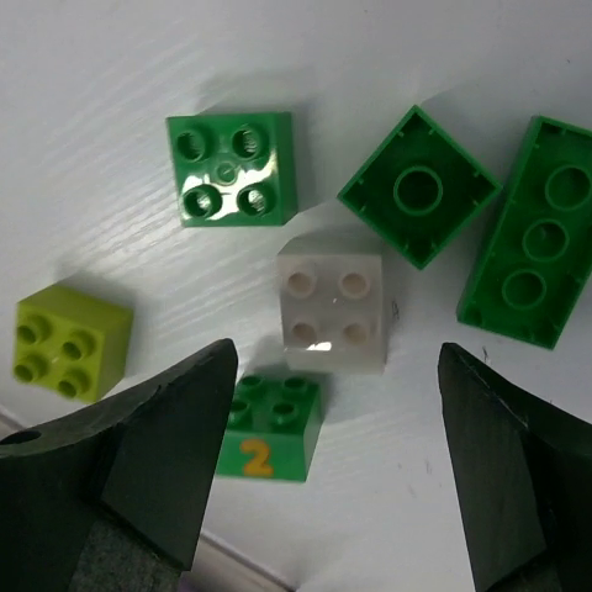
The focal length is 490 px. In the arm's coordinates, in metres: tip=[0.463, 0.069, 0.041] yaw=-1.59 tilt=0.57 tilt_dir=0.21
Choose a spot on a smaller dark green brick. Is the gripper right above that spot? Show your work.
Smaller dark green brick: at (234, 173)
Where the gripper would land: (337, 348)
Error right in the picture ≈ -0.028 m
Error up in the picture ≈ 0.054 m
Picture right, in the arm's axes = (cos(yaw), sin(yaw)) = (cos(-1.59), sin(-1.59)) = (-0.019, -1.000)
Picture up, in the arm's axes = (-sin(yaw), cos(yaw)) = (1.000, -0.019)
Move = error right · picture right + error up · picture up = -0.028 · (-0.019, -1.000) + 0.054 · (1.000, -0.019) = (0.055, 0.027) m
Target = tip + move = (0.463, 0.069) + (0.055, 0.027) = (0.518, 0.096) m
Distance to move = √(0.055² + 0.027²) = 0.061 m
Lined up (within 0.02 m)? 0.061 ≥ 0.02, so no
